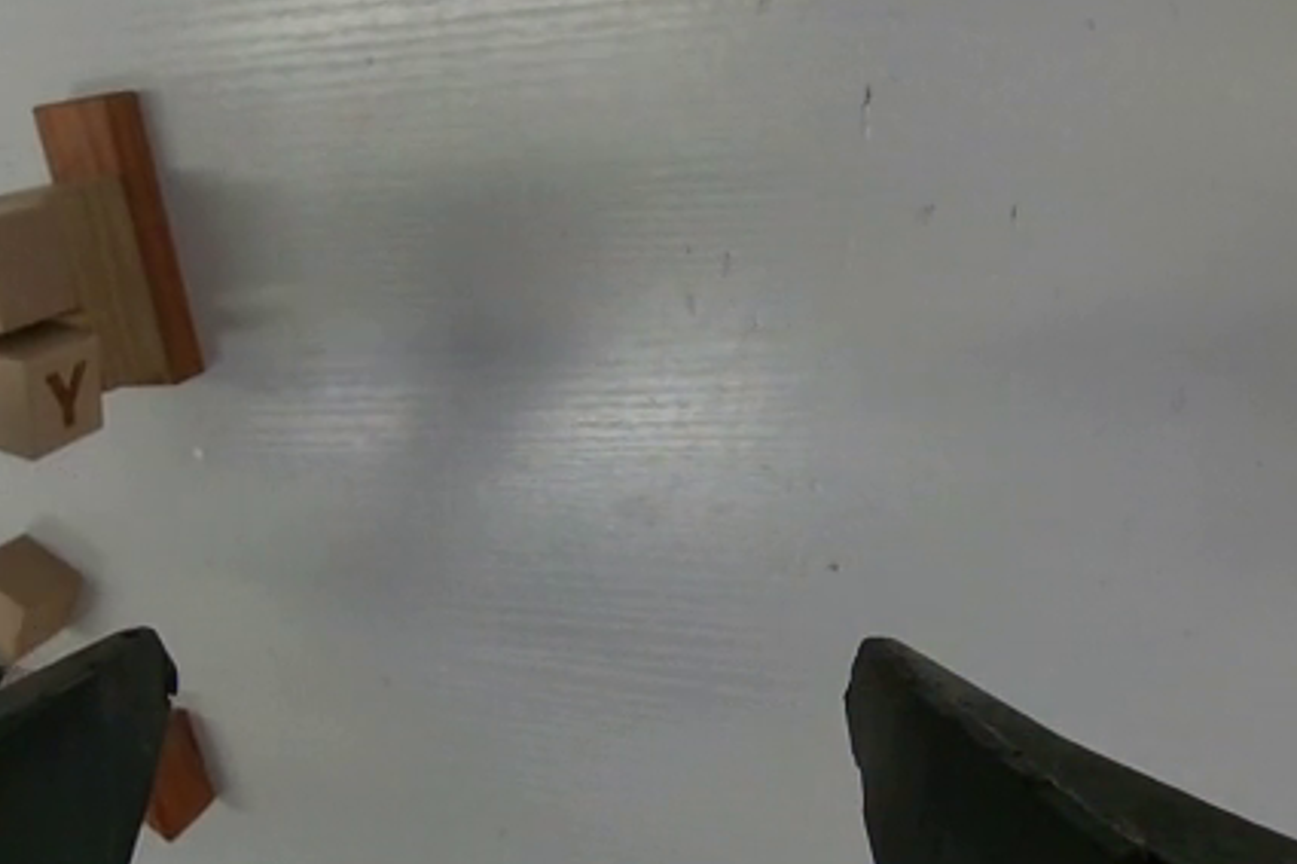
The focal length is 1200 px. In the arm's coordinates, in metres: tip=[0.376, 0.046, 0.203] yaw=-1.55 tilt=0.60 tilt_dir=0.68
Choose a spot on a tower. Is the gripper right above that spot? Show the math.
Tower: at (50, 306)
Where the gripper would land: (818, 312)
Gap right in the picture: about -0.202 m
Gap up in the picture: about -0.003 m
Picture right, in the arm's axes = (cos(yaw), sin(yaw)) = (cos(-1.55), sin(-1.55)) = (0.021, -1.000)
Picture up, in the arm's axes = (-sin(yaw), cos(yaw)) = (1.000, 0.021)
Move = gap right * picture right + gap up * picture up = -0.202 * (0.021, -1.000) + (-0.003) * (1.000, 0.021) = (-0.007, 0.202) m
New position = tip + move = (0.376, 0.046) + (-0.007, 0.202) = (0.369, 0.248) m
Length of the move = sqrt((-0.007)^2 + 0.202^2) = 0.202 m
Lined up (within 0.02 m)? 0.202 >= 0.02, so no
